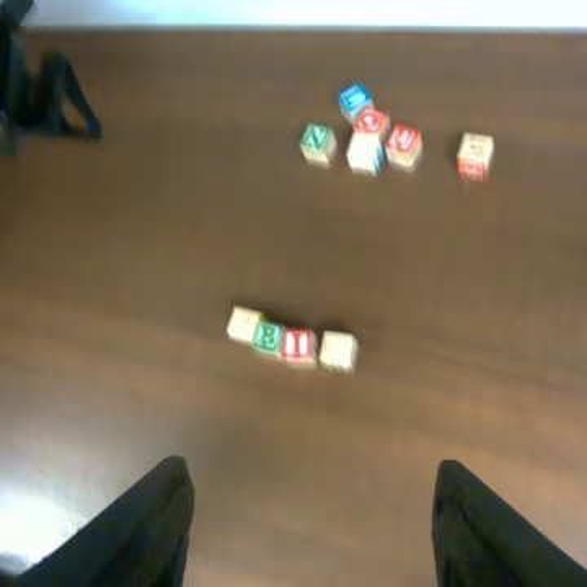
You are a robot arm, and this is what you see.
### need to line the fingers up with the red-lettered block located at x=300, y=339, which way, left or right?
left

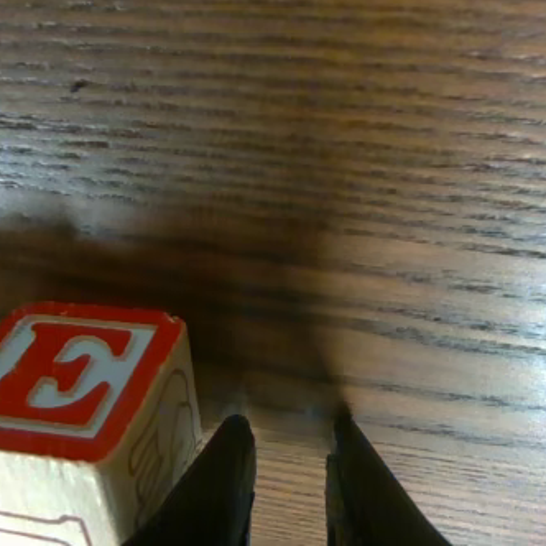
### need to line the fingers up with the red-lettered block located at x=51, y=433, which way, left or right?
left

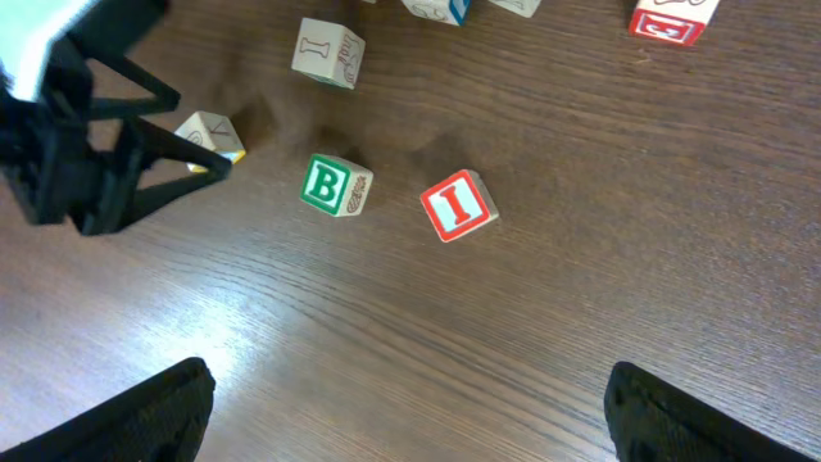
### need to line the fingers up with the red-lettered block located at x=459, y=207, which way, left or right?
right

